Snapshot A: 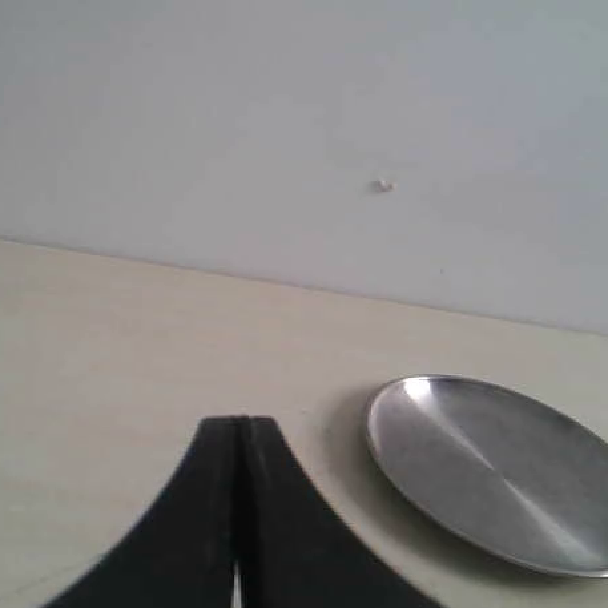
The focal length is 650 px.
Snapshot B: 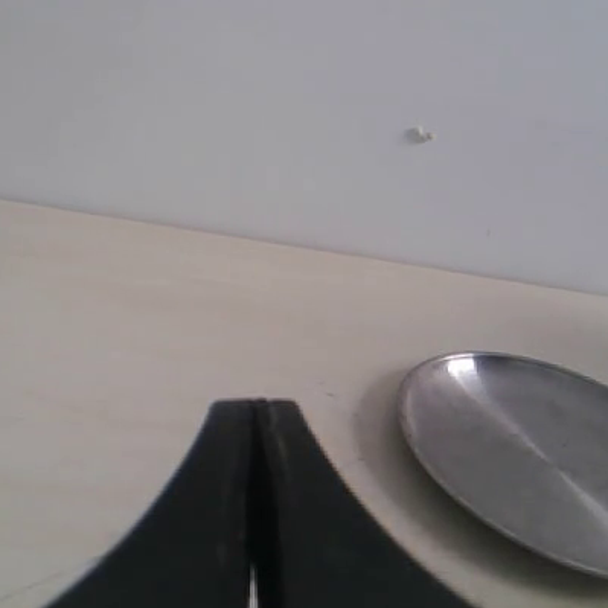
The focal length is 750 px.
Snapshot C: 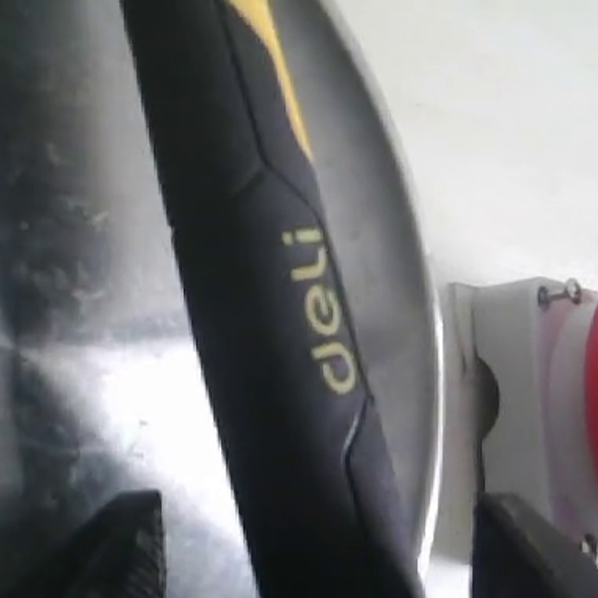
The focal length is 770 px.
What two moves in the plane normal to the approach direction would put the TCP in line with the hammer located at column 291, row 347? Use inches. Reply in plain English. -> Approximately 0.2 inches to the left and 1.5 inches up.
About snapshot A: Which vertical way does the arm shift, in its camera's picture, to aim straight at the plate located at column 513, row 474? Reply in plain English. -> Go down.
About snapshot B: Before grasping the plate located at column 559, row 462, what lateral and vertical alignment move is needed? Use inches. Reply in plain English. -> Just 7.6 inches to the right and 8.6 inches down.
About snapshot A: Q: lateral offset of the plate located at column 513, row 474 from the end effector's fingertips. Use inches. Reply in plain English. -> About 7.8 inches to the right.
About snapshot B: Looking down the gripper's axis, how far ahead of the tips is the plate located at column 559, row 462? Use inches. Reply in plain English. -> Estimated 11.8 inches.
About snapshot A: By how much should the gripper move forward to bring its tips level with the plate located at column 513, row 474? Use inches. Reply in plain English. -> 11.7 inches ahead.
